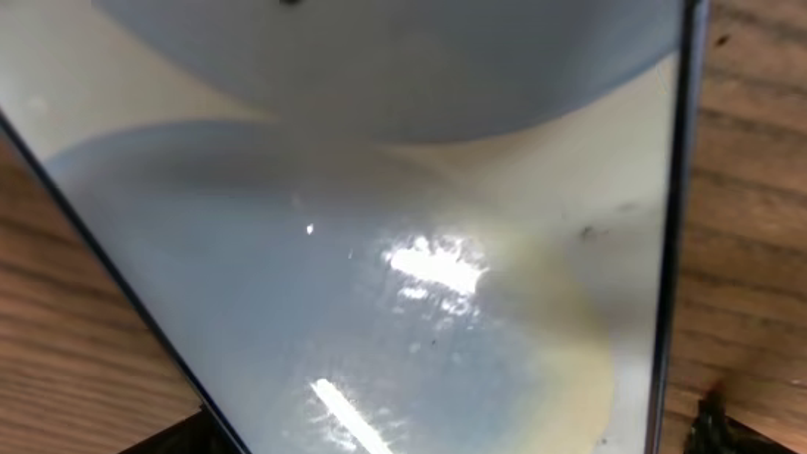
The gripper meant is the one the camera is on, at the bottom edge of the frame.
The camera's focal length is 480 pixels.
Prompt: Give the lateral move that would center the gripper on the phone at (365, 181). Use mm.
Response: left 13 mm

